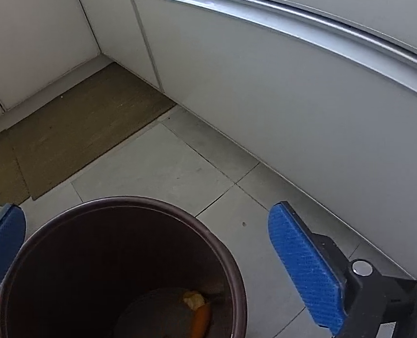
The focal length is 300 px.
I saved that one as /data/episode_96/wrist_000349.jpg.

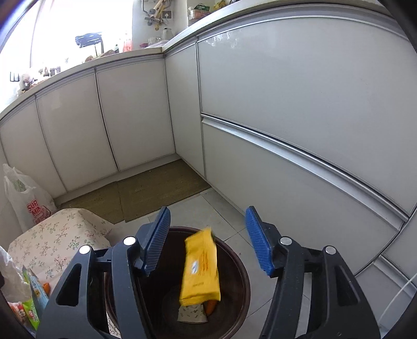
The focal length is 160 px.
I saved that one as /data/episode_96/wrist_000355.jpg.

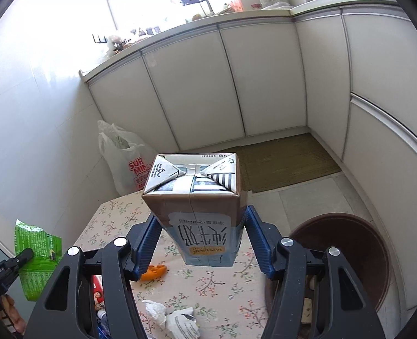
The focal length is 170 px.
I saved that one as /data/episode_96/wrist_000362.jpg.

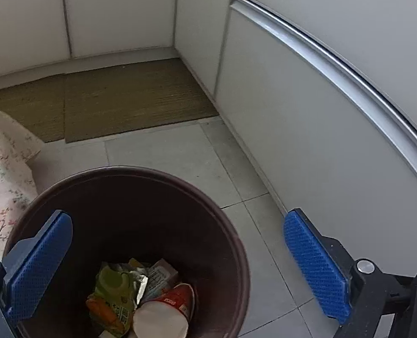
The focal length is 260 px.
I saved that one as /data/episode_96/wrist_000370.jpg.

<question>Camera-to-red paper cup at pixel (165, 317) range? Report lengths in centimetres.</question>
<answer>36.8</answer>
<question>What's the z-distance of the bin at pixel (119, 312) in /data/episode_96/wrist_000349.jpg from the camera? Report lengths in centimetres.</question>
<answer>49.8</answer>
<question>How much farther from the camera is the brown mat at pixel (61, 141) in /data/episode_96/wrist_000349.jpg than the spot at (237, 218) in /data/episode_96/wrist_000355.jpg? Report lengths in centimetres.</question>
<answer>14.5</answer>
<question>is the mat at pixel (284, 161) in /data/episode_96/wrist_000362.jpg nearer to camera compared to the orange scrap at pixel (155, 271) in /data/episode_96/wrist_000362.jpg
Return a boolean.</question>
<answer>false</answer>
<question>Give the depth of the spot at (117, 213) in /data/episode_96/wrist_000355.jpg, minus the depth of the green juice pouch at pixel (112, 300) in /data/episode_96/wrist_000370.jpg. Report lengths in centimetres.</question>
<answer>33.7</answer>
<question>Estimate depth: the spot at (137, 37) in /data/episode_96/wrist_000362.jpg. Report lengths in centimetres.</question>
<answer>101.2</answer>
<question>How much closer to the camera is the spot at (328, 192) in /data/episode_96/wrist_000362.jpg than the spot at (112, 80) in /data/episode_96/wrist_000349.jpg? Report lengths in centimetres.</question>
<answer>36.6</answer>
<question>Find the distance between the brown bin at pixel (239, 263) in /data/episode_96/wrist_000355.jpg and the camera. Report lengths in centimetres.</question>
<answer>23.5</answer>
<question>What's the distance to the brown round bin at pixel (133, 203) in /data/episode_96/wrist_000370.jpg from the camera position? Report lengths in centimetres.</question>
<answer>33.4</answer>
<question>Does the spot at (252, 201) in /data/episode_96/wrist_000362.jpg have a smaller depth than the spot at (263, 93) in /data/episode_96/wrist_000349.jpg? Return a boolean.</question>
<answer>false</answer>
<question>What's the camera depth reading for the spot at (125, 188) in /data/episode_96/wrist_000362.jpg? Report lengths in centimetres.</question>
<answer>87.9</answer>
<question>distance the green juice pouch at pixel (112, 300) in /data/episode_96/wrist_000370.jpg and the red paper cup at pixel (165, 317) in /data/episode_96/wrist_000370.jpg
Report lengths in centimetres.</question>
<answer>9.4</answer>
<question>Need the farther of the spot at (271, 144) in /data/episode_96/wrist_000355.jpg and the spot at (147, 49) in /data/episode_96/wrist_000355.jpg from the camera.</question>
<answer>spot at (147, 49) in /data/episode_96/wrist_000355.jpg</answer>
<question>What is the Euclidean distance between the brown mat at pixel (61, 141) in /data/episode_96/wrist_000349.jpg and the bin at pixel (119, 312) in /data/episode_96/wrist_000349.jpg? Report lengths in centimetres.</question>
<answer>55.8</answer>
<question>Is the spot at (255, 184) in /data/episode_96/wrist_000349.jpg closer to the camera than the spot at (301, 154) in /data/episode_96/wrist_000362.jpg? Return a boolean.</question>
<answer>true</answer>
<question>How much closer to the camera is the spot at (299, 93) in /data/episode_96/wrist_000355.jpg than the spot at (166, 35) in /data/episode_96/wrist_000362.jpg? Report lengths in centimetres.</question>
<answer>34.6</answer>
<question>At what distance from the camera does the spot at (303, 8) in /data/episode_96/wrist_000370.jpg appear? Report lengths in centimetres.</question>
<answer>33.9</answer>
